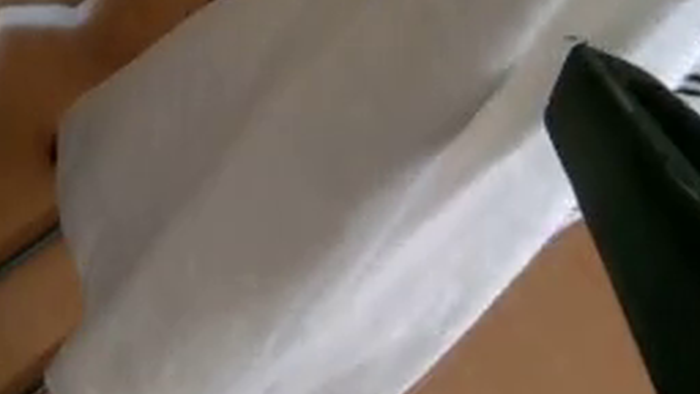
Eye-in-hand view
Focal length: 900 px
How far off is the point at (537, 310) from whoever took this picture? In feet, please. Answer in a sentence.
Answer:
The range from the camera to the point at (537, 310) is 4.6 ft.
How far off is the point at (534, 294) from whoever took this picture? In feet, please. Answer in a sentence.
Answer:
The range from the camera to the point at (534, 294) is 4.6 ft.
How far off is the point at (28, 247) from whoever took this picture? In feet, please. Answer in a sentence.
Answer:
The range from the camera to the point at (28, 247) is 3.8 ft.
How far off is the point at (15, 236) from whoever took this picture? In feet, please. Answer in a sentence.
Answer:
The range from the camera to the point at (15, 236) is 3.9 ft.
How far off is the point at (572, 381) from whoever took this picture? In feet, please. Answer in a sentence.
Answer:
The range from the camera to the point at (572, 381) is 4.5 ft.
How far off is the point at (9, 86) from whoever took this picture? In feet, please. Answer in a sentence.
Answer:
The range from the camera to the point at (9, 86) is 4.1 ft.
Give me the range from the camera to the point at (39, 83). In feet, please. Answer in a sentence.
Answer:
From where the picture was taken, the point at (39, 83) is about 4.2 ft away.
